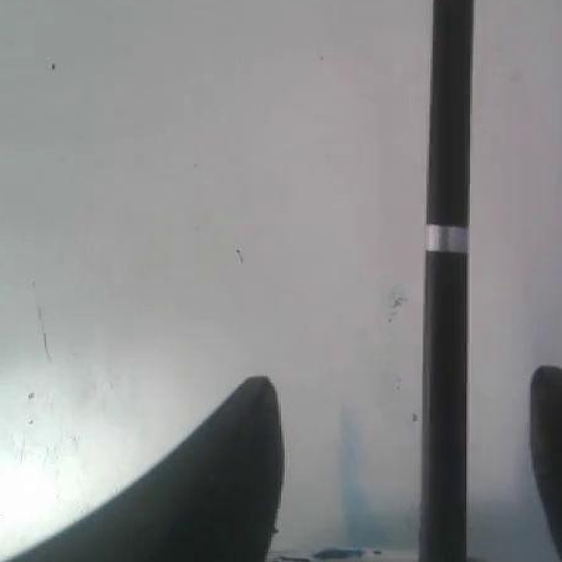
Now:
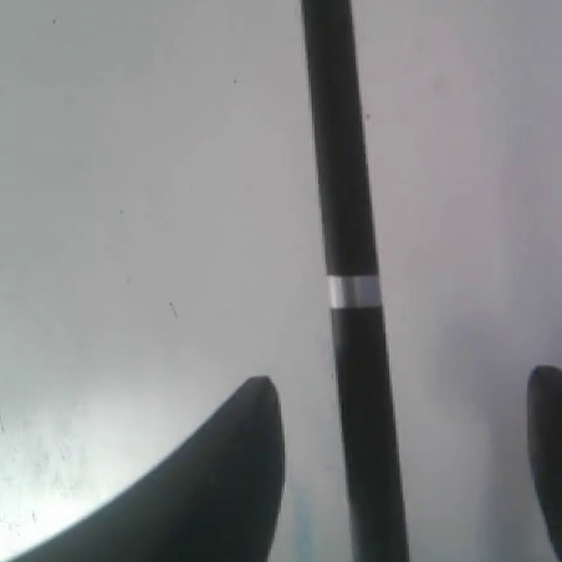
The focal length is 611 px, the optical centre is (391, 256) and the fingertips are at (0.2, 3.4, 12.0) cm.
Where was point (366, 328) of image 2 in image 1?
[453, 270]
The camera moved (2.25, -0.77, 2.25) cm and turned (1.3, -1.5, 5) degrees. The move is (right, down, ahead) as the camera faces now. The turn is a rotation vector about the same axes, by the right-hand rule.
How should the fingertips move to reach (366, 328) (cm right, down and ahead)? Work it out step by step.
Same point in image 1: (453, 270)
Lens distortion: small
Corrected for the turn = (453, 270) rotated by (-1.3, 1.5, -5) degrees = (471, 278)
Shift in x = 471 - 366 = 105 px
Pixels from centre = 471 - 391 = 80 px
Depth = (focal length × move right - pixels from centre × move ahead) / shift = (611 × 2.25 - 80 × 2.25) / 105 = (1374.75 - 180) / 105 = 1194.75 / 105 = 11.4 cm
Right of the camera = (x - centre x) × depth / focal length = (366 - 391) × 11.4 / 611 = -0.5 cm
Down from the camera = (y - centre y) × depth / focal length = (328 - 256) × 11.4 / 611 = 1.3 cm
From the fingertips = (right, down, depth) - fingertips = (-0.5, 1.3, 11.4) - (0.2, 3.4, 12.0) = (-0.7, -2.1, -0.6) cm
Between the fingers? no
